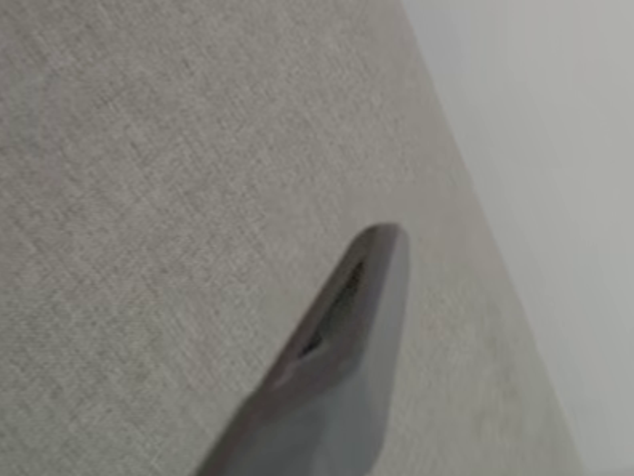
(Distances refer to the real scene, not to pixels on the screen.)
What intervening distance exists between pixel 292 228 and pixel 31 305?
3.76 inches

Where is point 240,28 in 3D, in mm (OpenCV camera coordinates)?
(-25, -69, 274)

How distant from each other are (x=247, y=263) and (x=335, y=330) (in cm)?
17.0

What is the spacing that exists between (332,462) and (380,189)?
26.1 cm

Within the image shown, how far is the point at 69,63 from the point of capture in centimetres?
21.4

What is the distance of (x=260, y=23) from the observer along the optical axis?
282mm

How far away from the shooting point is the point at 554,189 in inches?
25.88

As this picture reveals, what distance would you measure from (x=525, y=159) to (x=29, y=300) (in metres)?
0.506

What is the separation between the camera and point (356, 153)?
326 mm

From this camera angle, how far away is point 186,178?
242 mm

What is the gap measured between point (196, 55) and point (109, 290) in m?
0.076

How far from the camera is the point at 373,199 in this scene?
1.091 feet

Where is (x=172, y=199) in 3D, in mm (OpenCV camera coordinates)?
(-38, -11, 237)

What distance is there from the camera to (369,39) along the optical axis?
0.359 metres

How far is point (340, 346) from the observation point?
0.086 m

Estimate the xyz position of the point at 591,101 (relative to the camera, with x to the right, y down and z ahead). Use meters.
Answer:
(0.209, -0.104, 0.591)

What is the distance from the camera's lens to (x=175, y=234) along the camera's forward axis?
23.7 cm
